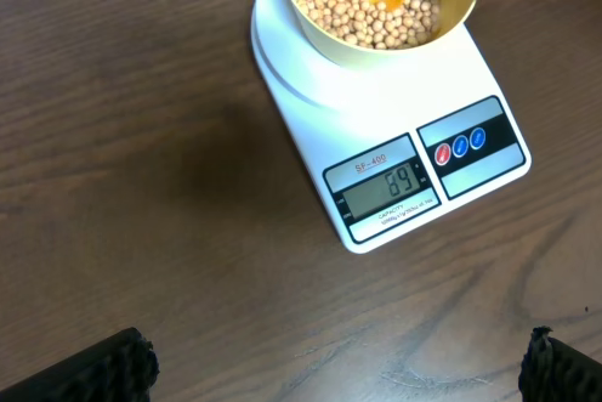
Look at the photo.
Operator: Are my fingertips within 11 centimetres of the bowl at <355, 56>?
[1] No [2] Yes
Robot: [1] No
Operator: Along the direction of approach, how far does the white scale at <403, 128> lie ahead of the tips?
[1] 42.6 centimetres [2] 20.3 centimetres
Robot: [2] 20.3 centimetres
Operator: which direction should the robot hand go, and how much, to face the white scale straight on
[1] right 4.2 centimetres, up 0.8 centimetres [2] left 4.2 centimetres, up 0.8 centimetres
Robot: [1] right 4.2 centimetres, up 0.8 centimetres
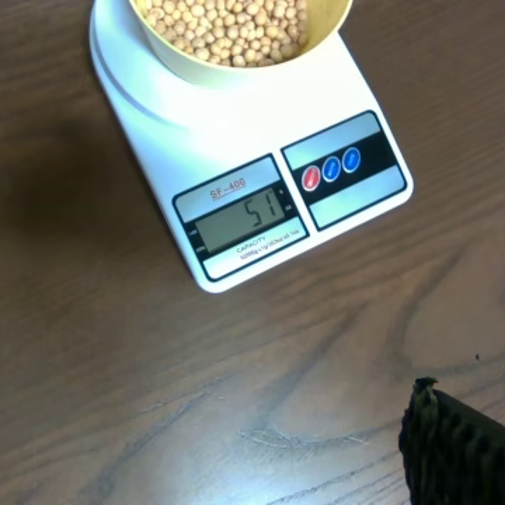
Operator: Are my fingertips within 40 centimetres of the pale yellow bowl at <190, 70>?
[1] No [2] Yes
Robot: [2] Yes
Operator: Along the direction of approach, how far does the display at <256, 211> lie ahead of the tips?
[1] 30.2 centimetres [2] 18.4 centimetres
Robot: [2] 18.4 centimetres
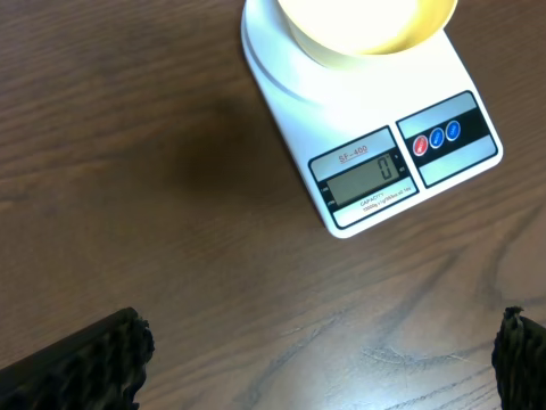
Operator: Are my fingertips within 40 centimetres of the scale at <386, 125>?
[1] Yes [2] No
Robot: [1] Yes
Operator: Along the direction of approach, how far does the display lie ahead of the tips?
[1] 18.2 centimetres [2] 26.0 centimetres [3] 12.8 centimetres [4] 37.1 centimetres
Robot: [1] 18.2 centimetres
